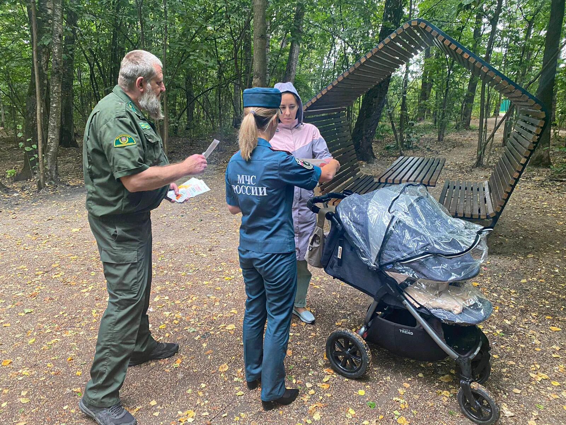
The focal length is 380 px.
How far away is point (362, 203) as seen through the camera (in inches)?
107

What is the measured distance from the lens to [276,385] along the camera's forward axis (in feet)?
7.91

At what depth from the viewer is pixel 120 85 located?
7.71 ft

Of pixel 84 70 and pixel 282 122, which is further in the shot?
pixel 84 70

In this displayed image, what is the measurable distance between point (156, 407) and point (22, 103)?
18.8m

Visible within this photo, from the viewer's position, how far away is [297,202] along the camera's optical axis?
3.18 meters

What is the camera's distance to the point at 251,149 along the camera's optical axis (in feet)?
7.14

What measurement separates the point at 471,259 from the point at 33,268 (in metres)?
4.90

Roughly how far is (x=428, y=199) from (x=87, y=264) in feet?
13.8

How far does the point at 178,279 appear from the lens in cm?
446

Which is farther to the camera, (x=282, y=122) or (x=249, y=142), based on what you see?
(x=282, y=122)

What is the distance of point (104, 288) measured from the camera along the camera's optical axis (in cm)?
425

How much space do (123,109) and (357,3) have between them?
8325 mm

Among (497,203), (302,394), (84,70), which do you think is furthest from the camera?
(84,70)

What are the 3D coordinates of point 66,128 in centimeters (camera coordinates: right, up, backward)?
(-765, 298, -1354)

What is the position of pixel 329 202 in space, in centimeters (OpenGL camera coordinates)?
(66, 14, -549)

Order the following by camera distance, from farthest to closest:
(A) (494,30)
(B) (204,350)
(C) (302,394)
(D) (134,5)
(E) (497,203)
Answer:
(D) (134,5) > (A) (494,30) > (E) (497,203) > (B) (204,350) > (C) (302,394)

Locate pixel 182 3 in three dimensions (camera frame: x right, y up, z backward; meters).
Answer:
(-2.55, 5.29, -9.72)

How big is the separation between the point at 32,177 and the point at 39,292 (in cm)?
641

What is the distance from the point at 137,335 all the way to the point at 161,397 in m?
0.51

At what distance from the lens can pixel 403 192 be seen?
2771mm

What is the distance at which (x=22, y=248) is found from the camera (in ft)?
17.7

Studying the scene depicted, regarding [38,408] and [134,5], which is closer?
[38,408]
